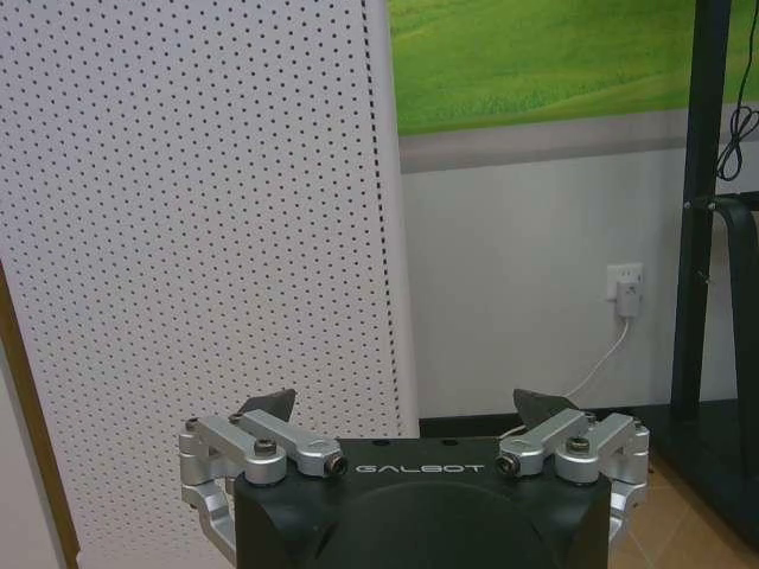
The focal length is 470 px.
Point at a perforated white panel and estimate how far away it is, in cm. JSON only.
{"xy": [202, 237], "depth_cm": 60.7}
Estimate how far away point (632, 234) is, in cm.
108.7
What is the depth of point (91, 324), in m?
0.642
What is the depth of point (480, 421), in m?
1.214
